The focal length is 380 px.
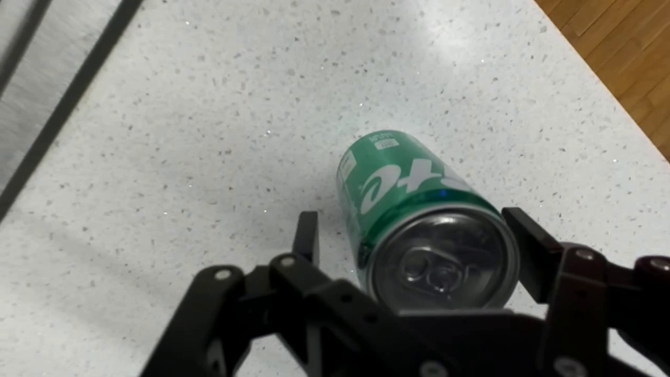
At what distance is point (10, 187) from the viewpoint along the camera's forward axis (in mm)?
208

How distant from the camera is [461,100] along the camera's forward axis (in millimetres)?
216

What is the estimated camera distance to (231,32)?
0.633 feet

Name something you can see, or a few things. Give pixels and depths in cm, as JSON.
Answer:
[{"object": "can", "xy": [409, 184], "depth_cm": 14.6}]

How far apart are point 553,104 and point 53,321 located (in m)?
0.336

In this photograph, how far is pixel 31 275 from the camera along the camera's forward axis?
231 millimetres

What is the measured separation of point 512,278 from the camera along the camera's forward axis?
0.463ft

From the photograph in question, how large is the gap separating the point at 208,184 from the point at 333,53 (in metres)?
0.102

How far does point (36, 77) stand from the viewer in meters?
0.188

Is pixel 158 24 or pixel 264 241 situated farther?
pixel 264 241

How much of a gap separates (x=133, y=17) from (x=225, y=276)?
0.487 ft

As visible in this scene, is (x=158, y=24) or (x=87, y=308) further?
(x=87, y=308)

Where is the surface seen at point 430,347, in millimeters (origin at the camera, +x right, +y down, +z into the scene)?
(18, 32, 75)

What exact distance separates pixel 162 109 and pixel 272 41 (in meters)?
0.069

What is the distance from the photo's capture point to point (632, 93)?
114.9 cm

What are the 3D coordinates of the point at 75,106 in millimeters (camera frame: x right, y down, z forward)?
(-136, -41, 198)

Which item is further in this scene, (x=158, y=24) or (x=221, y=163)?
(x=221, y=163)

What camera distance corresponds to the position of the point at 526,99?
219mm
